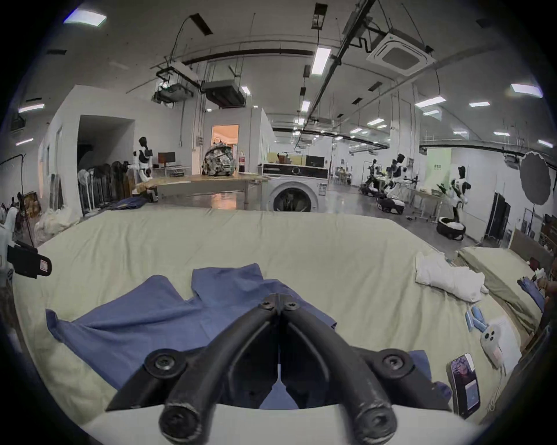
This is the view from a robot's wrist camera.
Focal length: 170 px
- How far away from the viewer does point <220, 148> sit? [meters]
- That's 1.220 meters.
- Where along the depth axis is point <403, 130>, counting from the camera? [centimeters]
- Point <403, 130> sits about 450.7 centimeters away.
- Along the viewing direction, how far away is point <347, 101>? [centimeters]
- Point <347, 101> sits about 665.8 centimeters away.
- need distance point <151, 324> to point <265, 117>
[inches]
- 297.7 inches
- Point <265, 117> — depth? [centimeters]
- About 613.2 centimeters from the camera.
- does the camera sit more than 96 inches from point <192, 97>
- yes
